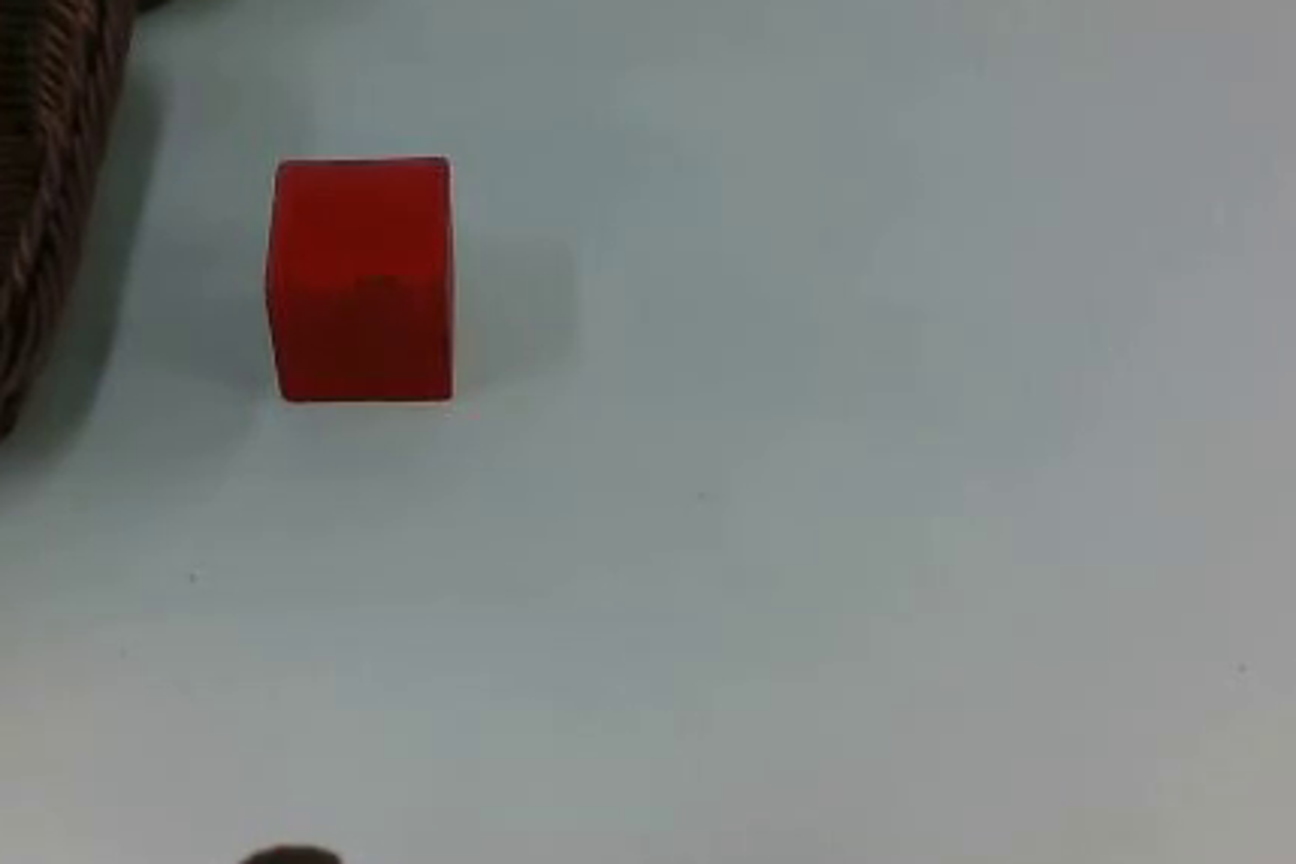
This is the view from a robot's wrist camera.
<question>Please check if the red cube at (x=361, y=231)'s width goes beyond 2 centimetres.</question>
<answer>yes</answer>
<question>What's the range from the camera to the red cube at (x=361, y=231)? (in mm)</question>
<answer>About 493 millimetres.</answer>
